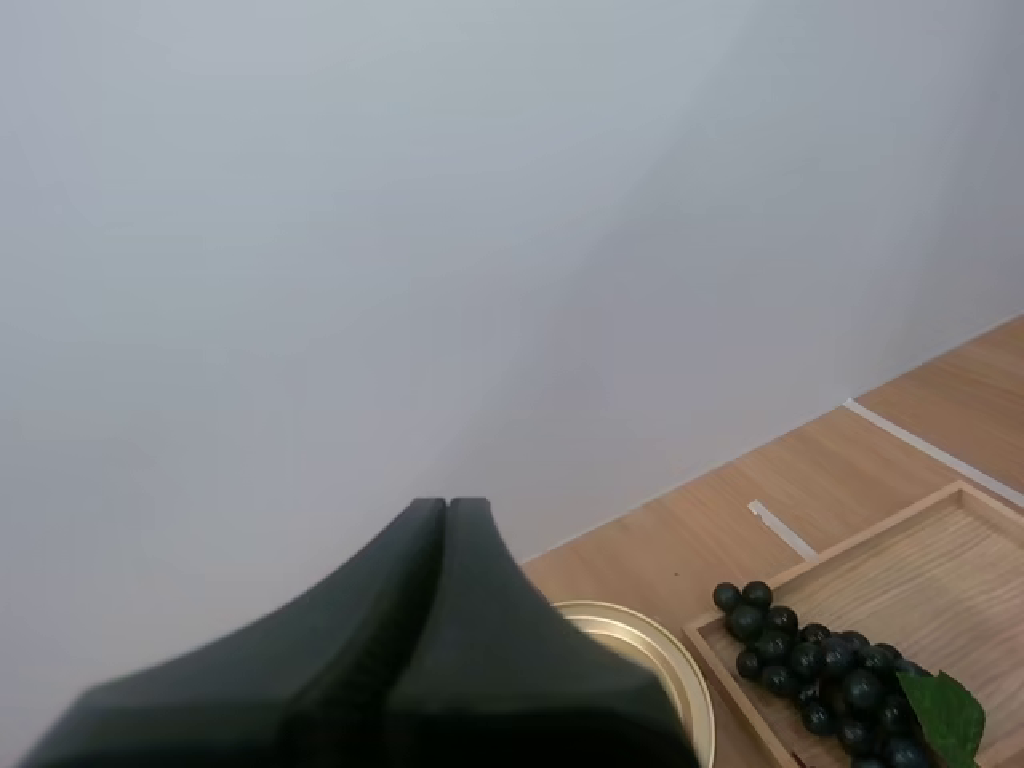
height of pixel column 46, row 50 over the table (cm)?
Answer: ~47.7 cm
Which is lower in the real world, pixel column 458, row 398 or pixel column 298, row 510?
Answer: pixel column 298, row 510
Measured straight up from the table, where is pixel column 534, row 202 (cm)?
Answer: ~31.4 cm
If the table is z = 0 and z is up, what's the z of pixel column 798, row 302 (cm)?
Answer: ~14.1 cm
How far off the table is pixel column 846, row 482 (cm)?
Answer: ~0.0 cm
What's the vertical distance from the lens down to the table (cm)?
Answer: ~44.0 cm
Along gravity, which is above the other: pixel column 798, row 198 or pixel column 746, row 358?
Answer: pixel column 798, row 198
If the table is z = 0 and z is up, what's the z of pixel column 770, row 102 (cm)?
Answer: ~32.0 cm
